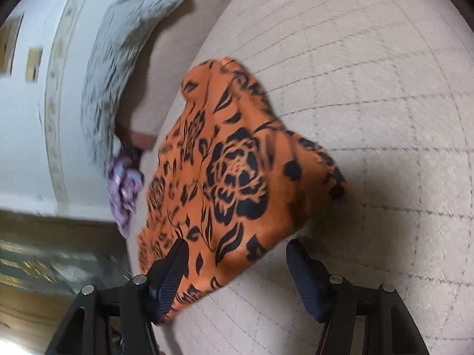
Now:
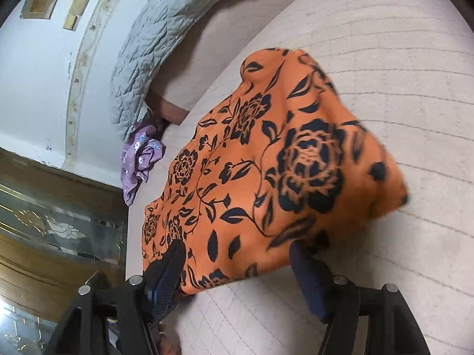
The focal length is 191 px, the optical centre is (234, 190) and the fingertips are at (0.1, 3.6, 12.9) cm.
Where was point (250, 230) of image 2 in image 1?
[204, 246]
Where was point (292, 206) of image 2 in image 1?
[222, 217]
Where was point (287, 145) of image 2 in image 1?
[215, 159]
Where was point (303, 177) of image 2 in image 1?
[234, 187]
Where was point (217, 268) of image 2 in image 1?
[191, 284]
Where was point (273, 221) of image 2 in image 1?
[212, 236]
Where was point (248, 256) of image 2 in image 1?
[208, 270]
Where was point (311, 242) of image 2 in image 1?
[248, 250]
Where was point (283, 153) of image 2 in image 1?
[211, 167]
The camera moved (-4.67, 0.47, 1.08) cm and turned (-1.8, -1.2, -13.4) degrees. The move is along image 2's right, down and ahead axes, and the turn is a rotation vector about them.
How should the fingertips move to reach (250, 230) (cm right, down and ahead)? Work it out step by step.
In image 1: (204, 246)
Lens distortion: small
Without the rotation = (204, 246) rotated by (1.8, 1.2, 13.4) degrees = (197, 232)
Disparity in x = 197 - 250 = -53 px
Pixels from centre = 197 - 234 = -37 px
Depth = (focal length · move right - pixels from centre · move ahead) / disparity = (191 · (-4.67) - (-37) · 1.08) / (-53) = (-891.97 - (-39.96)) / (-53) = -852.01 / (-53) = 16.1 cm
Right of the camera = (x - centre x) · depth / focal length = (250 - 234) · 16.1 / 191 = 1.3 cm
Down from the camera = (y - centre y) · depth / focal length = (230 - 190) · 16.1 / 191 = 3.4 cm
Offset = (right, down, depth) - fingertips = (1.3, 3.4, 16.1) - (0.1, 3.6, 12.9) = (1.2, -0.2, 3.2) cm
Between the fingers? no
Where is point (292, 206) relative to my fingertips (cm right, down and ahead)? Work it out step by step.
In image 1: (222, 217)
Lens distortion: small
Without the rotation = (222, 217) rotated by (1.8, 1.2, 13.4) degrees = (221, 208)
Disparity in x = 221 - 292 = -71 px
Pixels from centre = 221 - 234 = -13 px
Depth = (focal length · move right - pixels from centre · move ahead) / disparity = (191 · (-4.67) - (-13) · 1.08) / (-71) = (-891.97 - (-14.04)) / (-71) = -877.93 / (-71) = 12.4 cm
Right of the camera = (x - centre x) · depth / focal length = (292 - 234) · 12.4 / 191 = 3.8 cm
Down from the camera = (y - centre y) · depth / focal length = (206 - 190) · 12.4 / 191 = 1.0 cm
Offset = (right, down, depth) - fingertips = (3.8, 1.0, 12.4) - (0.1, 3.6, 12.9) = (3.7, -2.6, -0.5) cm
Between the fingers? no
